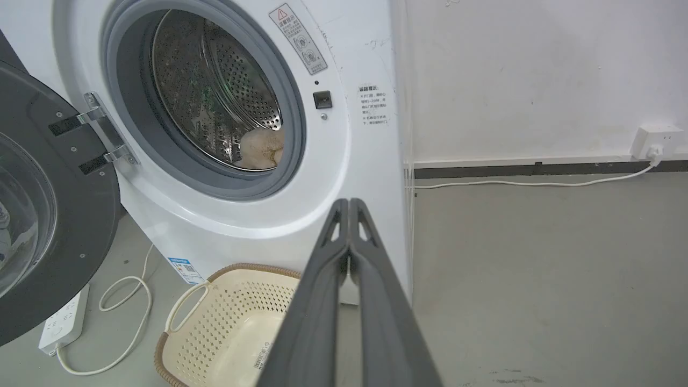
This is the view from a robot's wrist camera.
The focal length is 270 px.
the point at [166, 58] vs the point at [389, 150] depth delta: 13.6 cm
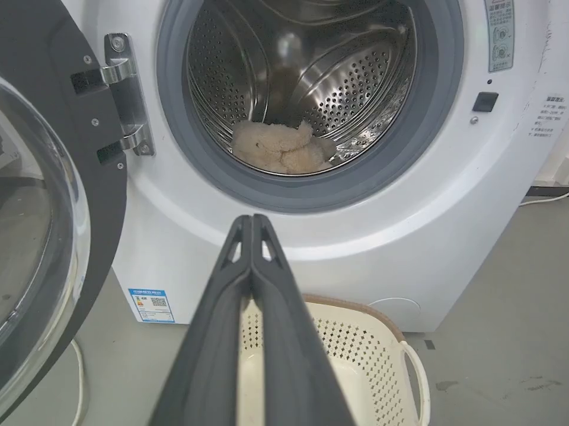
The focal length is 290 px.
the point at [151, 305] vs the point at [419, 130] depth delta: 18.1 cm
